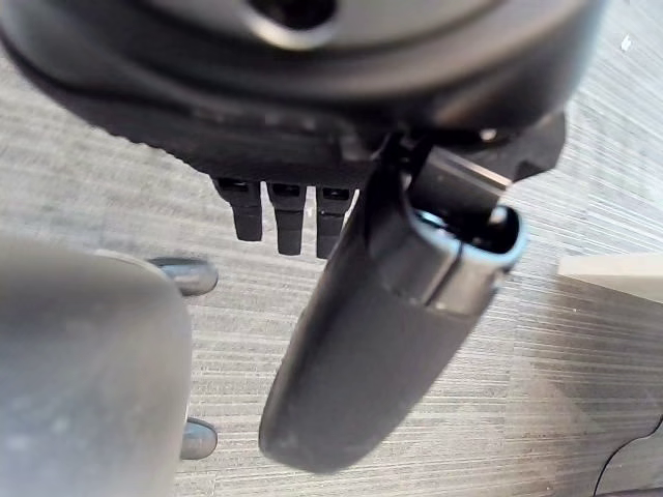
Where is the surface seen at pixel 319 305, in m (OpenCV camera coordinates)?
(-0.005, 0.010, 0.067)

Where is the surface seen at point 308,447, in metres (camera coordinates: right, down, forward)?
(-0.009, 0.047, 0.080)

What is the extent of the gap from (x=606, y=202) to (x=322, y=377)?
131.8 centimetres

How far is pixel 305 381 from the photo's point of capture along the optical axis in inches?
2.83

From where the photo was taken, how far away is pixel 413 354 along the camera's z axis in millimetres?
60

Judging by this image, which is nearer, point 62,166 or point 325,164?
point 325,164

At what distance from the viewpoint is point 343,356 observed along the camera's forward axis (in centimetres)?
6.4

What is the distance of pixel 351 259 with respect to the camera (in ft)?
0.20

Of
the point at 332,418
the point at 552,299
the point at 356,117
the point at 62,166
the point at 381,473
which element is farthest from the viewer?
the point at 552,299

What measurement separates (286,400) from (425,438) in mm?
826

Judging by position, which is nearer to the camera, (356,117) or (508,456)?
(356,117)

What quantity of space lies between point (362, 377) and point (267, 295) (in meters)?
0.61

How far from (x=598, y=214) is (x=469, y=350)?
0.65 meters

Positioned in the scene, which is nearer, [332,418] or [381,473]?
[332,418]

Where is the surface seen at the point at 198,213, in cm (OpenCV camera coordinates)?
(-28.5, -9.1, 61.8)

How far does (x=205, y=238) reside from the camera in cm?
62.1

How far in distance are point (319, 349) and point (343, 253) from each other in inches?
0.83

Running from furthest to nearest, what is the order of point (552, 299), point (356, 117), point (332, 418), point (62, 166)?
1. point (552, 299)
2. point (62, 166)
3. point (332, 418)
4. point (356, 117)

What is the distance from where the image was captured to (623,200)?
107.2 centimetres

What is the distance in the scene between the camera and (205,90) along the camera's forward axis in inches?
1.81

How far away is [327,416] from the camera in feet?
0.24

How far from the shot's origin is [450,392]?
0.80 meters
